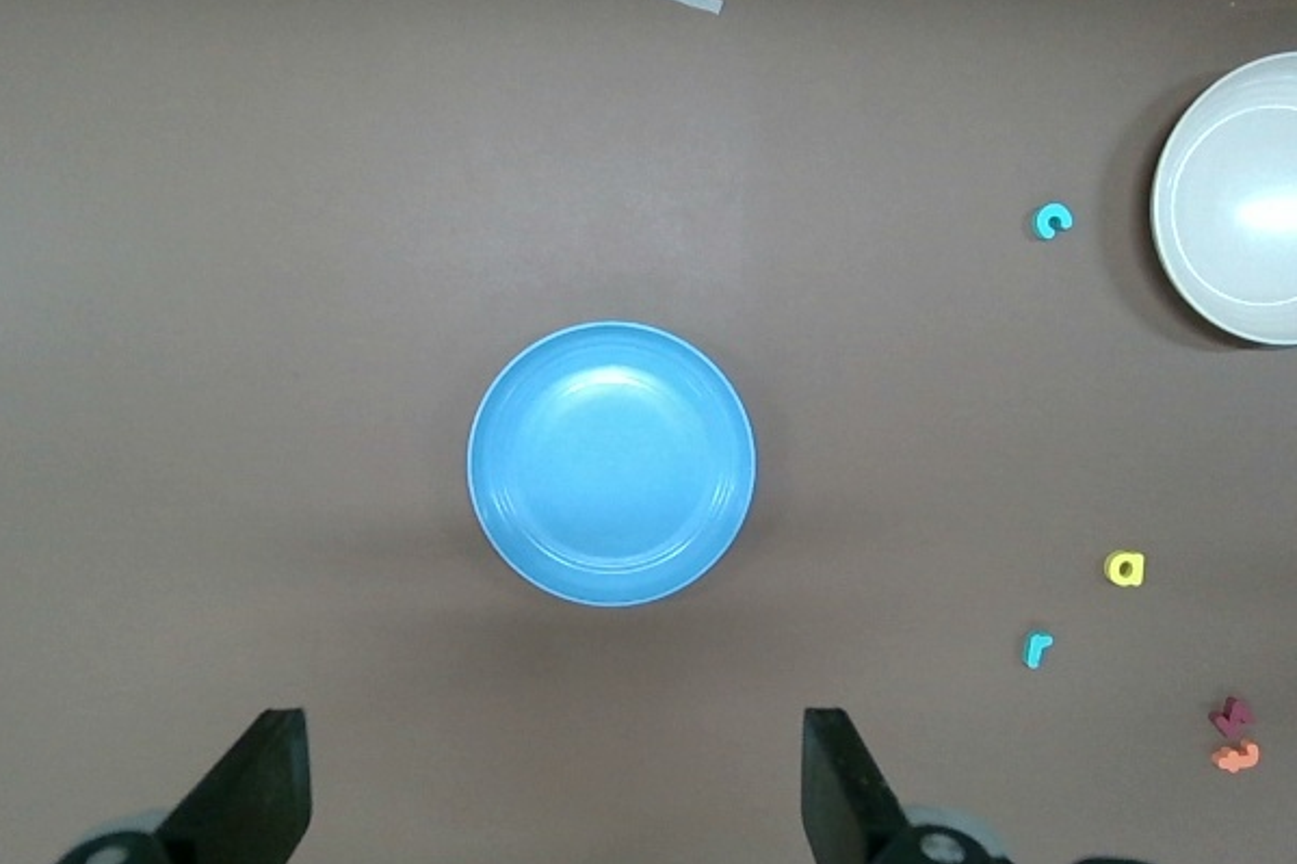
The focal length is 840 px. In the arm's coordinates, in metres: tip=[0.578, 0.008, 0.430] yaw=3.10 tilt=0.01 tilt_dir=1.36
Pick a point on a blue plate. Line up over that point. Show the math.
Blue plate: at (611, 438)
Going straight down, the gripper lands at: (598, 435)
Error right in the picture ~ 0.009 m
Error up in the picture ~ -0.003 m
Picture right, in the arm's axes = (cos(yaw), sin(yaw)) = (cos(3.10), sin(3.10)) = (-0.999, 0.042)
Picture up, in the arm's axes = (-sin(yaw), cos(yaw)) = (-0.042, -0.999)
Move = error right * picture right + error up * picture up = 0.009 * (-0.999, 0.042) + (-0.003) * (-0.042, -0.999) = (-0.009, 0.003) m
Goal = tip + move = (0.578, 0.008) + (-0.009, 0.003) = (0.569, 0.011) m
Length of the move = sqrt((-0.009)**2 + 0.003**2) = 0.009 m
Lined up to begin with (within 0.02 m)? 0.009 < 0.02, so yes
